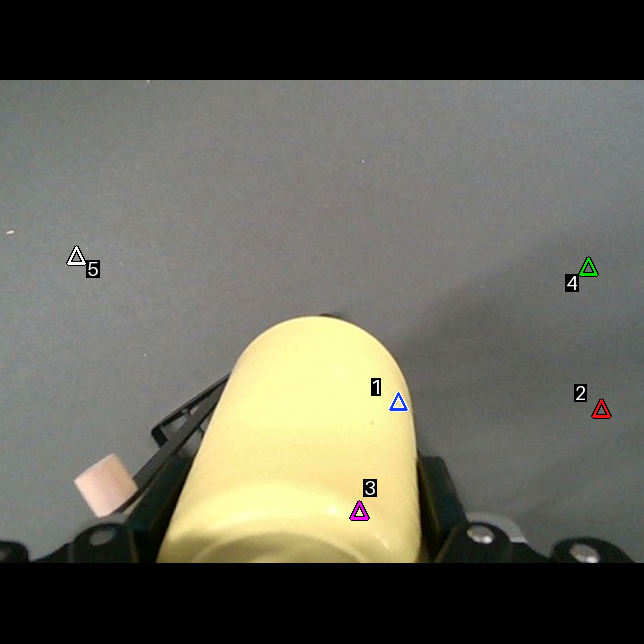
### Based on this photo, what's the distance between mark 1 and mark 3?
About 5.5 centimeters.

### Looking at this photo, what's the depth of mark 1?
About 15.7 centimeters.

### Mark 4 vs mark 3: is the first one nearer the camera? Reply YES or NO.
NO.

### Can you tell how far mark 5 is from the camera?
About 33.9 centimeters.

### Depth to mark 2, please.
About 33.0 centimeters.

